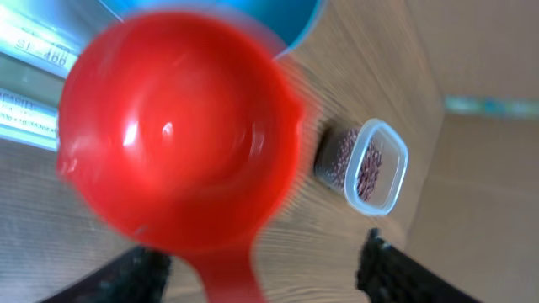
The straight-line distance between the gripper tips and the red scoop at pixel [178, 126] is 5.2 cm.
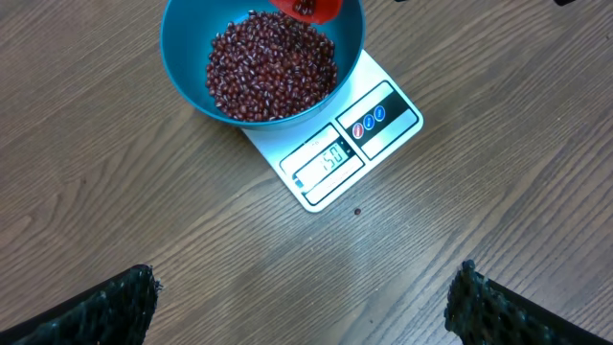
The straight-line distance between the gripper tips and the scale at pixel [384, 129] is 24.4 cm.
